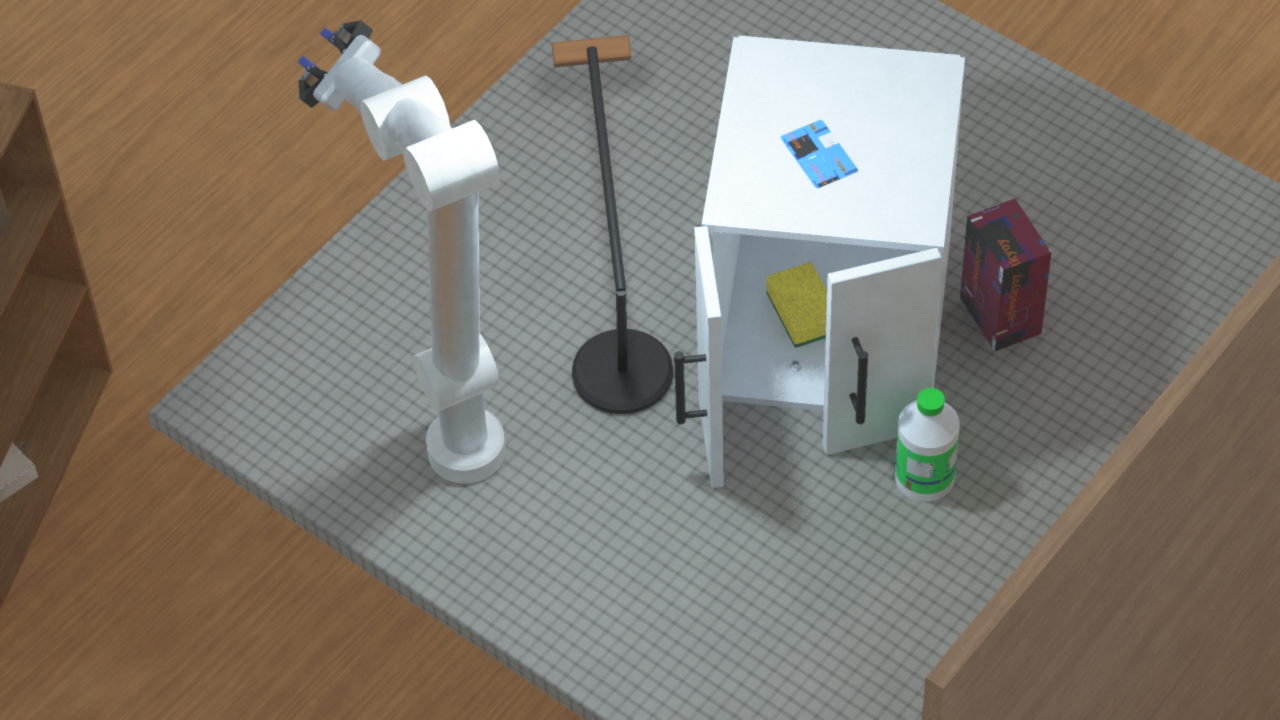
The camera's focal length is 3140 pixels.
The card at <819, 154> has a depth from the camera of 11.4 ft.
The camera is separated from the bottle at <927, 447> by 11.6 ft.
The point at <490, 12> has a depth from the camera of 17.1 ft.
